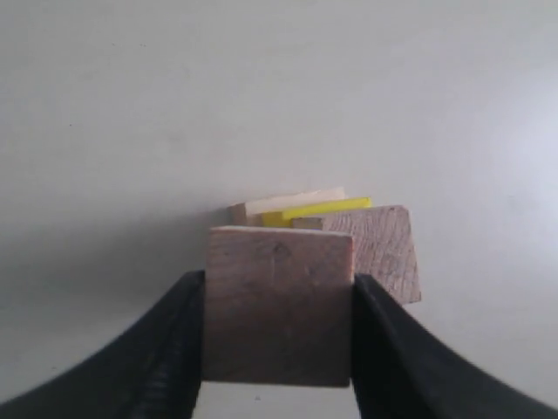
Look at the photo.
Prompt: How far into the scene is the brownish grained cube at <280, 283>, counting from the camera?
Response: From where the picture was taken, the brownish grained cube at <280, 283> is about 10.8 cm away.

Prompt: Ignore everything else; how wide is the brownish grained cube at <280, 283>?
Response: The span of the brownish grained cube at <280, 283> from edge to edge is 3.7 cm.

